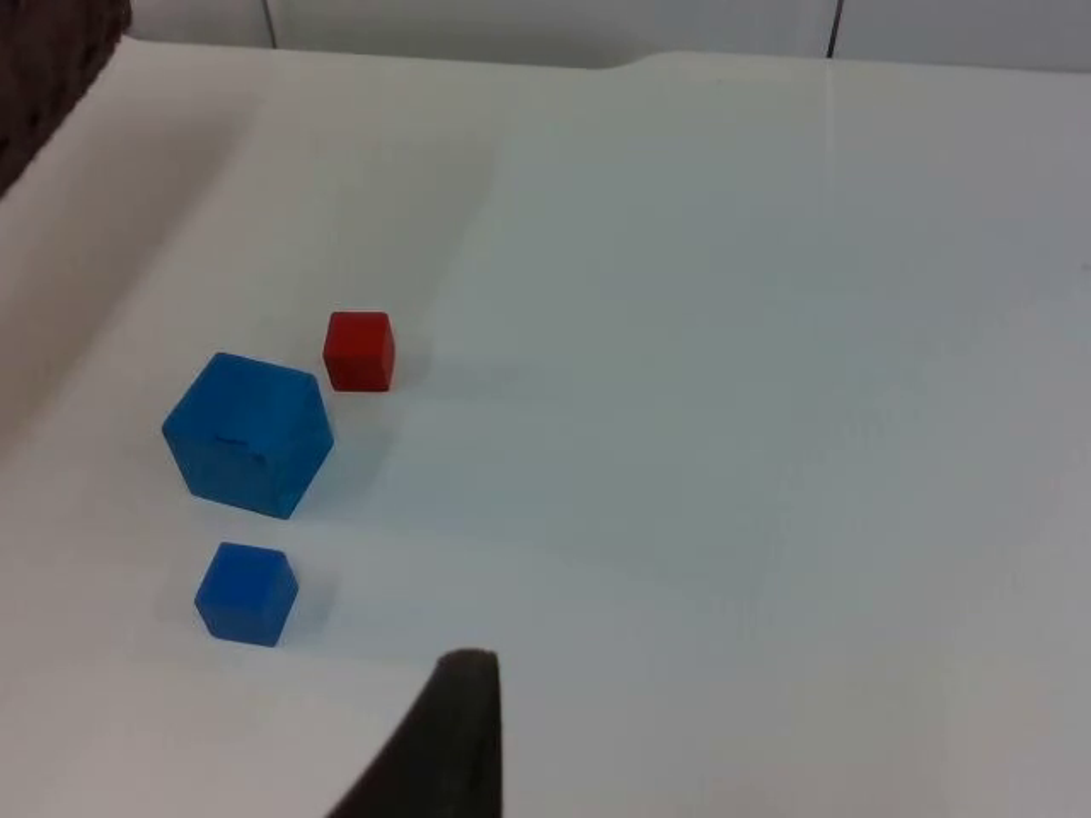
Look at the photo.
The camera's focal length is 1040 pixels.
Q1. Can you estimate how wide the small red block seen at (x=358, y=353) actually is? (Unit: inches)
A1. 1.4 inches, roughly.

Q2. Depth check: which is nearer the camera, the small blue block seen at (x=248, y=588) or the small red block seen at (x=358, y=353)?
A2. Going with the small blue block.

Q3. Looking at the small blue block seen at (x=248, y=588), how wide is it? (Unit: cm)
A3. Around 3.8 centimeters across.

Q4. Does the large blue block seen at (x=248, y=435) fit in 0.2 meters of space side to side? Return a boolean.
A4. true

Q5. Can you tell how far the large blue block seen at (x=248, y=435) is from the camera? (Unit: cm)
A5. Close to 45.4 centimeters.

